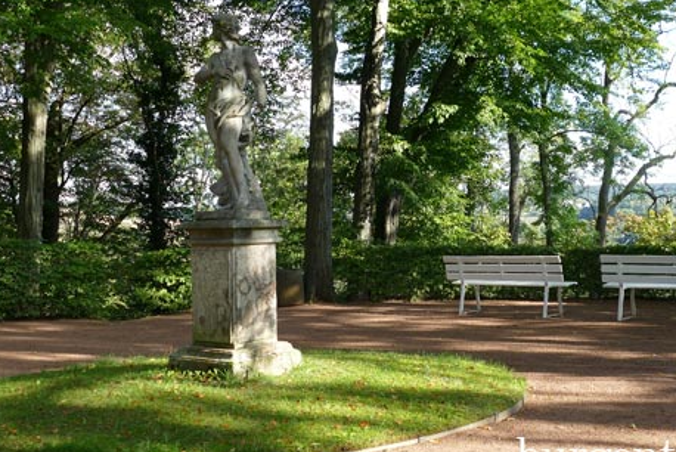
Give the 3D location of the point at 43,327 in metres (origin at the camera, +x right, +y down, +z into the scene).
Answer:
(-4.89, 1.68, 13.26)

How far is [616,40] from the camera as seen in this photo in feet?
75.8

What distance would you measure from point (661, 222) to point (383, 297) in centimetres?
1734

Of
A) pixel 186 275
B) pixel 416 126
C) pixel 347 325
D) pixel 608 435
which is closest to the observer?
pixel 608 435

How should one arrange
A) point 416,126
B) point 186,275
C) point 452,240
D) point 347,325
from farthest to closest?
point 452,240, point 416,126, point 186,275, point 347,325

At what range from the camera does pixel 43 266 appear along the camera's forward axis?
14395 mm

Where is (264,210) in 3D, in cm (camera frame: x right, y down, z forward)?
(-70, -16, 752)

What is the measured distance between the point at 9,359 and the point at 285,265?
1445 centimetres

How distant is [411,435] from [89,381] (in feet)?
10.5

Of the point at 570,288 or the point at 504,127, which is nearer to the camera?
the point at 570,288

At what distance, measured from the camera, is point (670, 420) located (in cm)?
579

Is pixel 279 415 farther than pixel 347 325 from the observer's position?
No

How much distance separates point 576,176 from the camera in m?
29.8

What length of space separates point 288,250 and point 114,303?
416 inches

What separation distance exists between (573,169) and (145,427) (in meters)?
25.6

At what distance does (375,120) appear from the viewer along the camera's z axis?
18389mm

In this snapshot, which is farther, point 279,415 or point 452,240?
point 452,240

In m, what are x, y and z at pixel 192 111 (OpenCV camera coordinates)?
(-4.67, -3.73, 25.15)

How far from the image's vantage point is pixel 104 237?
2595 cm

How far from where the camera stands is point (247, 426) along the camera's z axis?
18.7 feet

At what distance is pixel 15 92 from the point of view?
23.6m

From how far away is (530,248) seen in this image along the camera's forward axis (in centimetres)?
1761

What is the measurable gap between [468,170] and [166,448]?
57.3ft
